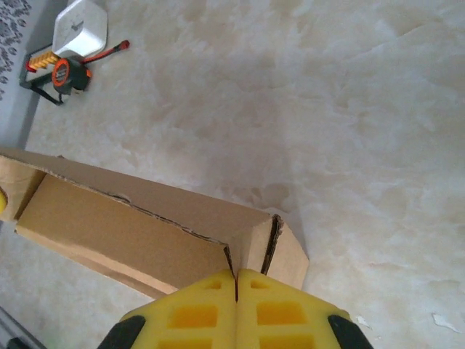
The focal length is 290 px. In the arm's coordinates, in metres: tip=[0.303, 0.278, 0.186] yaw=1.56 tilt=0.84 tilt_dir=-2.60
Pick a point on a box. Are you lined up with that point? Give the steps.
Box: at (154, 236)
Spot straight below the gripper: (338, 261)
Error right in the picture ~ -0.052 m
Error up in the picture ~ 0.017 m
Picture right, in the arm's axes = (cos(yaw), sin(yaw)) = (cos(1.56), sin(1.56)) = (0.011, 1.000)
Picture up, in the arm's axes = (-sin(yaw), cos(yaw)) = (-1.000, 0.011)
Move = error right * picture right + error up * picture up = -0.052 * (0.011, 1.000) + 0.017 * (-1.000, 0.011) = (-0.018, -0.052) m
Target = tip + move = (0.303, 0.278) + (-0.018, -0.052) = (0.285, 0.226) m
Distance to move = sqrt((-0.018)**2 + (-0.052)**2) = 0.055 m
Lined up (within 0.02 m)? 0.055 >= 0.02, so no
